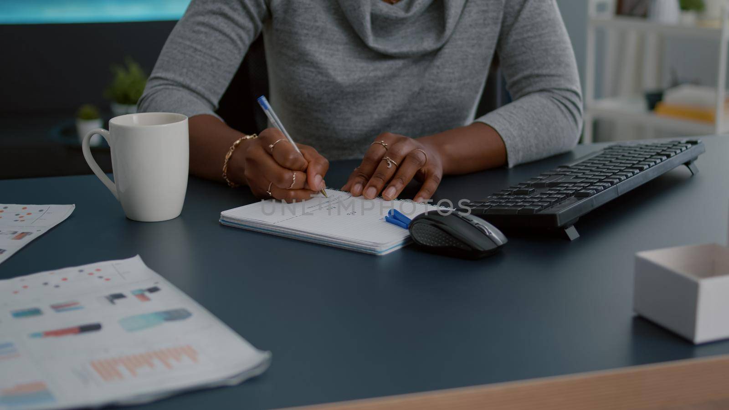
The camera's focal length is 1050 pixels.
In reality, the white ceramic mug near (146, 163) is one hundred eighteen millimetres wide.
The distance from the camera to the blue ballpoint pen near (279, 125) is one thousand two hundred fifteen millimetres.
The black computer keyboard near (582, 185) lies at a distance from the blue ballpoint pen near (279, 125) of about three hundred fifty-two millimetres.
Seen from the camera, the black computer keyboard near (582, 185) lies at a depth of one thousand one hundred thirty-four millimetres.
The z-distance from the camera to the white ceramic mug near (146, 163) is one thousand one hundred twenty-eight millimetres.
